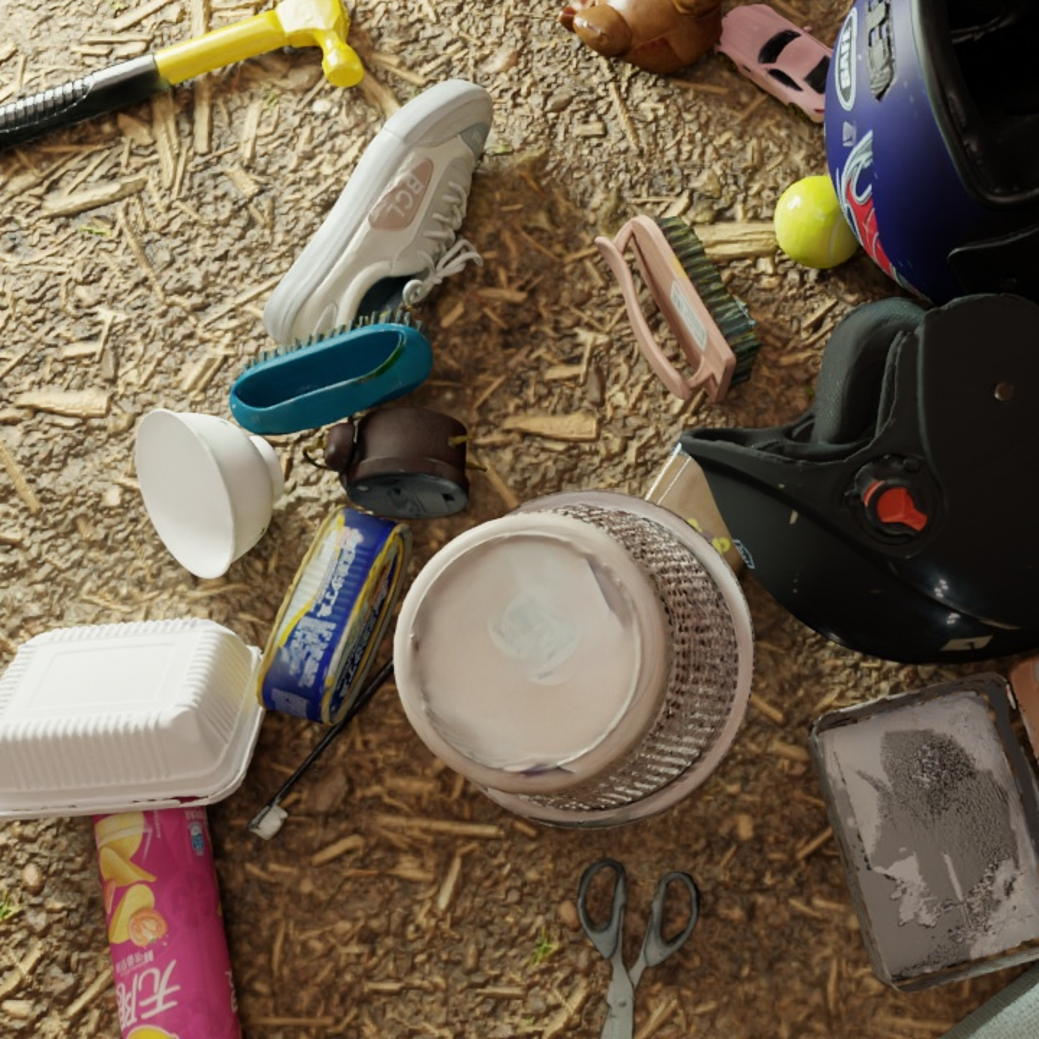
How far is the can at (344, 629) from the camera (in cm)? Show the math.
Edge pixels: (371, 514), (297, 717)
Real size parallel to the image plane ≈ 14.4 cm
Size in the image = √((371 − 297)² + (717 − 514)²) = 216 px
Focal length ≈ 1320 px
Distance from the camera = focal length × real size / size in the image = 1320 × 14.4 / 216 = 88.0 cm
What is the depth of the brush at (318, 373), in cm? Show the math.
Edge pixels: (231, 411), (431, 346)
Real size parallel to the image plane ≈ 14.0 cm
Size in the image = √((431 − 231)² + (411 − 346)²) = 210 px
Distance from the camera = focal length × real size / size in the image = 1320 × 14.0 / 210 = 88.0 cm
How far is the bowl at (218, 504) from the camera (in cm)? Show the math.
Edge pixels: (207, 414), (207, 579)
Real size parallel to the image plane ≈ 11.3 cm
Size in the image = 579 − 414 = 165 px
Distance from the camera = focal length × real size / size in the image = 1320 × 11.3 / 165 = 90.4 cm
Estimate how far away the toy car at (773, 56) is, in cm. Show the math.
Edge pixels: (721, 19), (824, 88)
Real size parallel to the image plane ≈ 9.4 cm
Size in the image = √((824 − 721)² + (88 − 19)²) = 124 px
Distance from the camera = focal length × real size / size in the image = 1320 × 9.4 / 124 = 100.1 cm
